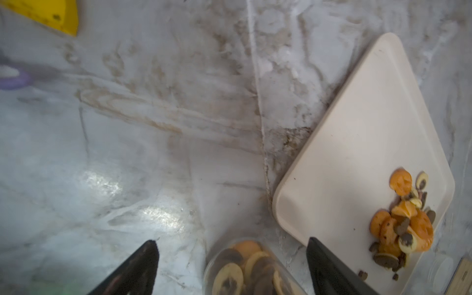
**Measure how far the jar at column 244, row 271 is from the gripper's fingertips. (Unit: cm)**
It's 6.3 cm.

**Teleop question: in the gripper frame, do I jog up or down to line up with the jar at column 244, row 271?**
Go down.

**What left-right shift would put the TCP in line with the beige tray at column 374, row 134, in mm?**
Best guess: 204 mm right.

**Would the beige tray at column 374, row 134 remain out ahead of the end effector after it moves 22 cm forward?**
no

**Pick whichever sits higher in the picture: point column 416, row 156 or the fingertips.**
In the picture, point column 416, row 156 appears higher than the fingertips.

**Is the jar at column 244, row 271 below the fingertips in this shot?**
Yes.

